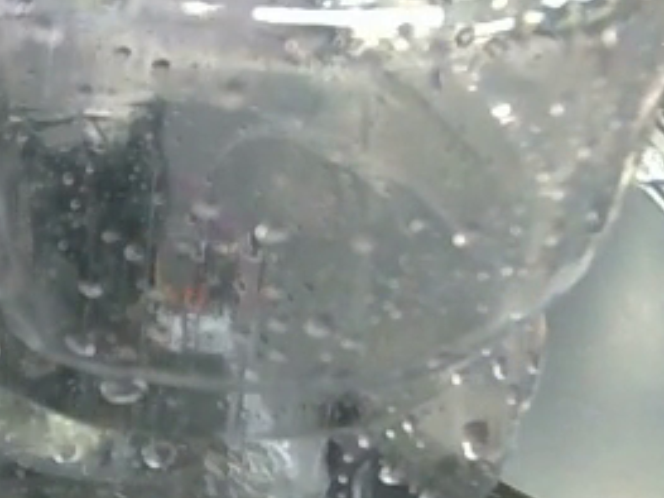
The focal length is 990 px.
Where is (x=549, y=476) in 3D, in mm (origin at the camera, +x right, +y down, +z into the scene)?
(120, 129, 582)

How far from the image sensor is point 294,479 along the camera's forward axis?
86 mm

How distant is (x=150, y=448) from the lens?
0.083 metres

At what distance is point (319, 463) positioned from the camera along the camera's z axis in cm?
8.7

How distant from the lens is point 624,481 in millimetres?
593

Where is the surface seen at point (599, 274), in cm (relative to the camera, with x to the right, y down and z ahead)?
(18.7, 1.9, 74.4)

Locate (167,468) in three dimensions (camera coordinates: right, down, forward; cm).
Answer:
(-1.4, 1.9, 8.4)

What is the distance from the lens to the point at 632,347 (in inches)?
27.13

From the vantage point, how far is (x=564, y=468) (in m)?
0.590

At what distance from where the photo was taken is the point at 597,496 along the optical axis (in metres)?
0.579

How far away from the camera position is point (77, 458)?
0.270 feet

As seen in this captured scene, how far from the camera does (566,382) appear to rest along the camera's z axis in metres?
0.647
